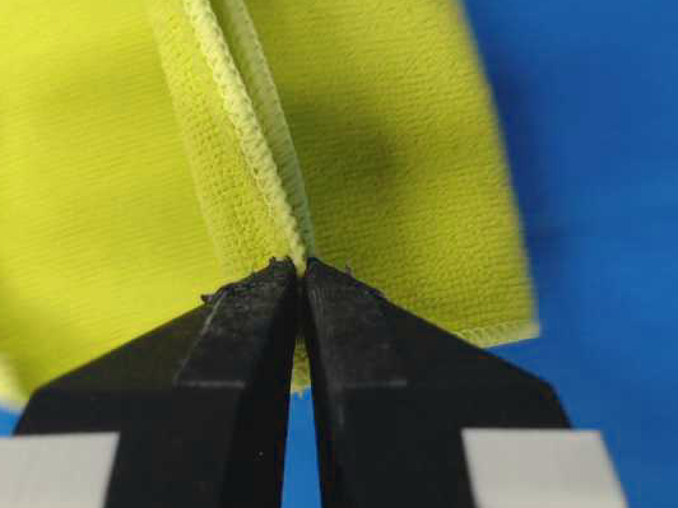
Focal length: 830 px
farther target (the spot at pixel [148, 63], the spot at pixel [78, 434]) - the spot at pixel [148, 63]
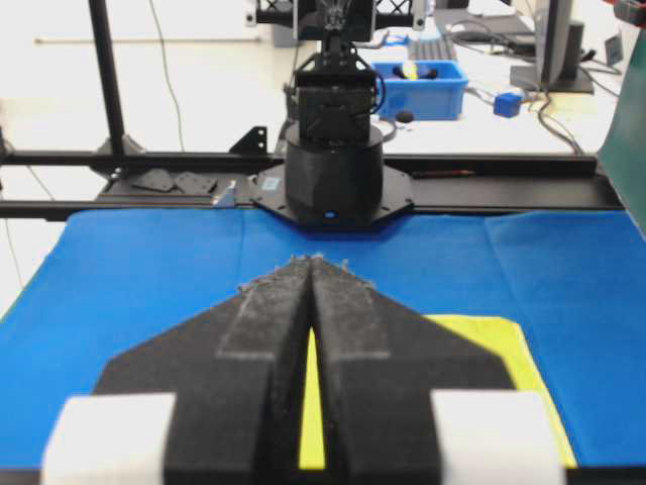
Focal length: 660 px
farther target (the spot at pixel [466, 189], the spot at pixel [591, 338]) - the spot at pixel [466, 189]
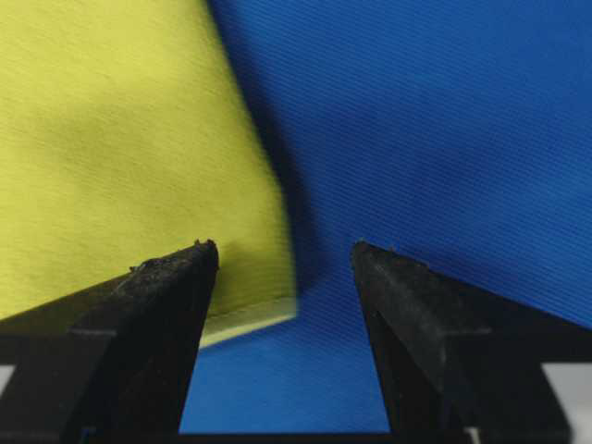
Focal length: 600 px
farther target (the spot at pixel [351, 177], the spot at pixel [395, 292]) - the spot at pixel [351, 177]
